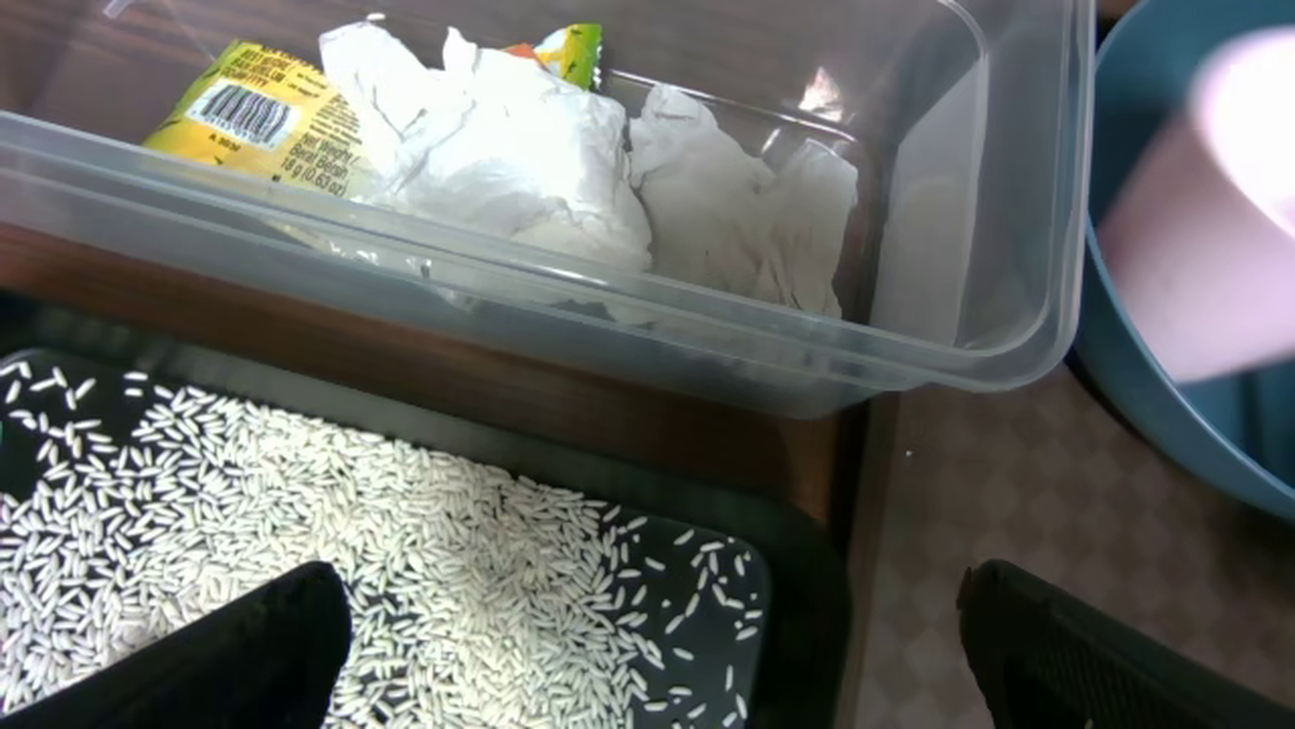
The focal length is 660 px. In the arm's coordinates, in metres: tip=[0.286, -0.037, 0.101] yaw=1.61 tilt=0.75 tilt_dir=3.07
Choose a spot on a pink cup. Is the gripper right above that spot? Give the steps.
Pink cup: pixel (1198, 225)
Going straight down, the gripper lands at: (610, 578)
Gap right in the picture ≈ 0.155 m
Gap up in the picture ≈ 0.094 m
Picture right, in the arm's axes = (cos(yaw), sin(yaw)) = (cos(1.61), sin(1.61)) = (-0.039, 0.999)
Picture up, in the arm's axes = (-sin(yaw), cos(yaw)) = (-0.999, -0.039)
Move = gap right × picture right + gap up × picture up = 0.155 × (-0.039, 0.999) + 0.094 × (-0.999, -0.039) = (-0.100, 0.151) m
Target = tip + move = (0.286, -0.037) + (-0.100, 0.151) = (0.186, 0.114) m
Length of the move = √((-0.100)² + 0.151²) = 0.181 m
Lined up (within 0.02 m)? 0.181 ≥ 0.02, so no
